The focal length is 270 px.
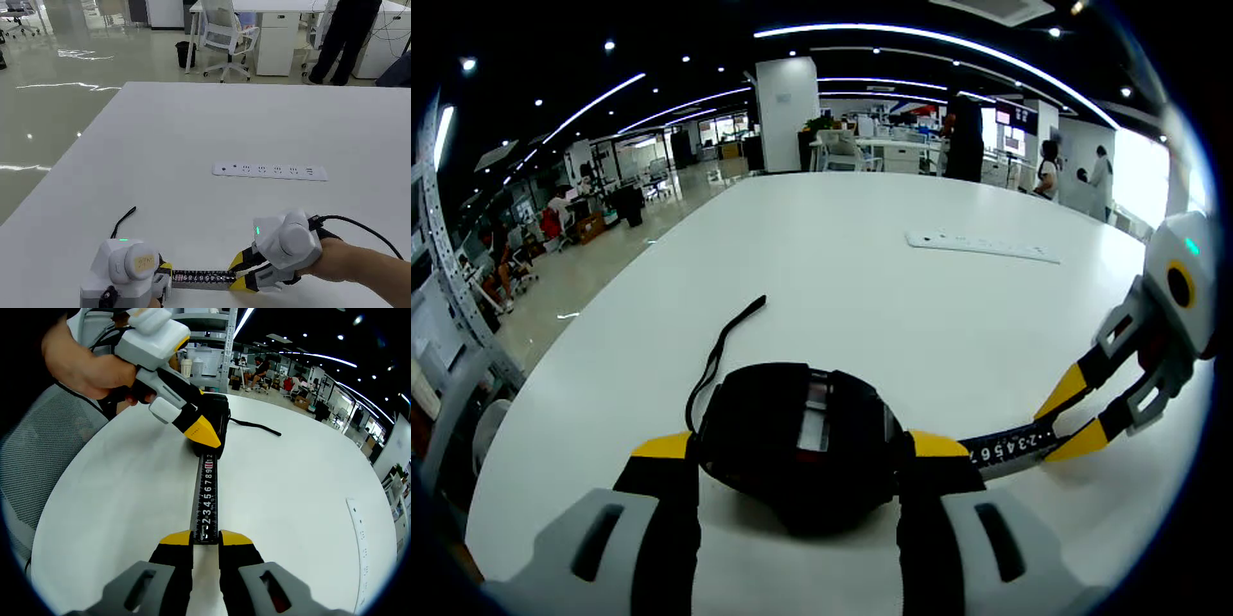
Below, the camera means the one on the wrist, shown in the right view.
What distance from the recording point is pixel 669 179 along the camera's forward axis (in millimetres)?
4332

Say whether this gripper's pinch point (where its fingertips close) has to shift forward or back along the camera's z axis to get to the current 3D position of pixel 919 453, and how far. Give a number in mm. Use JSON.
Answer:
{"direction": "back", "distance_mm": 33}

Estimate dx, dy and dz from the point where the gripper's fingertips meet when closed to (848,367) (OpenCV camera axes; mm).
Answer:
(25, -16, 81)

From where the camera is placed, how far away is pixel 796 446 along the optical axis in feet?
0.267

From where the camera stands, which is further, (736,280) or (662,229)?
(662,229)

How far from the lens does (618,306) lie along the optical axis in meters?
0.285

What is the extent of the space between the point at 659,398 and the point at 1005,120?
407.7cm

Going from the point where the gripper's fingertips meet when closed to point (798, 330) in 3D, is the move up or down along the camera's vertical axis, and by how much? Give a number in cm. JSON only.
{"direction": "up", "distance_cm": 4.1}

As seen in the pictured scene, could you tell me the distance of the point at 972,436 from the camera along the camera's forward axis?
0.140 meters

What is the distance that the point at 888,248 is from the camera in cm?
34.5

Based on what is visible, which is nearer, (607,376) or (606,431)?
(606,431)

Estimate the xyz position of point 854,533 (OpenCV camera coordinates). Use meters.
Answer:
(0.024, 0.117, 0.105)

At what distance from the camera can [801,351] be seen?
0.213 m

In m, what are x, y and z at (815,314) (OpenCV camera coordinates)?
(0.006, 0.004, 0.246)

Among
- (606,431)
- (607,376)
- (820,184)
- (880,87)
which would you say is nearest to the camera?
(606,431)

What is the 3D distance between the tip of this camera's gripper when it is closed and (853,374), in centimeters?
8.2

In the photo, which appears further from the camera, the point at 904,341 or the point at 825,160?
the point at 825,160

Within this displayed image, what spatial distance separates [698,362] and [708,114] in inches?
255.67

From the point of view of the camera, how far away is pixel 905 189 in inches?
23.65

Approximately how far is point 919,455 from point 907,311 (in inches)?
6.92

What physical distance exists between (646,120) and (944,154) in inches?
236.33

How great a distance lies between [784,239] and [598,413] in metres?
0.325

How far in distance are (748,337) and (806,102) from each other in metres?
5.476

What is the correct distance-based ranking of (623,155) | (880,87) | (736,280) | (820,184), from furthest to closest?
1. (880,87)
2. (623,155)
3. (820,184)
4. (736,280)

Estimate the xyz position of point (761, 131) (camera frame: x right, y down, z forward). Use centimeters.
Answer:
(-94.3, -346.8, 438.5)

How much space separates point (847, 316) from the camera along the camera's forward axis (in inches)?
9.52

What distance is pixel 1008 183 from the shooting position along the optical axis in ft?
8.007
